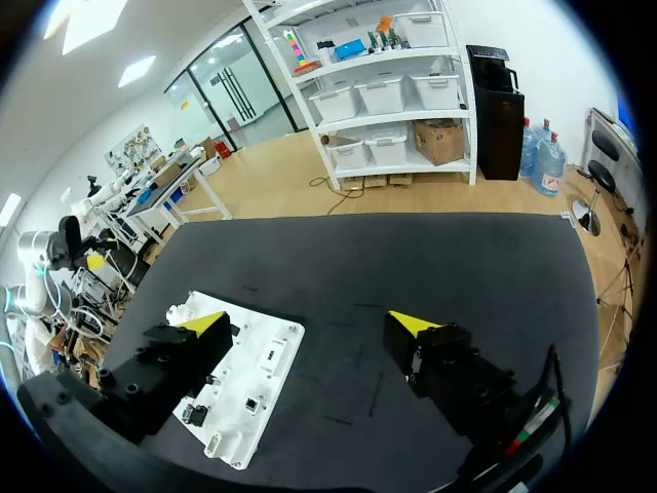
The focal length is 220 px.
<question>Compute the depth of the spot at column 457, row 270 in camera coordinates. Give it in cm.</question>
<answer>25.5</answer>
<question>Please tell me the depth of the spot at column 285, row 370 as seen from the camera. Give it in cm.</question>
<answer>25.2</answer>
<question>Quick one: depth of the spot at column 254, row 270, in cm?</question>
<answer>41.1</answer>
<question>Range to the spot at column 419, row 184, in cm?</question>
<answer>139.2</answer>
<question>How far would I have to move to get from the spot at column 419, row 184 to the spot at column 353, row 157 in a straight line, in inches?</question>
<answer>20.1</answer>
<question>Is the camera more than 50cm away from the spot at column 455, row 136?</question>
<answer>Yes.</answer>
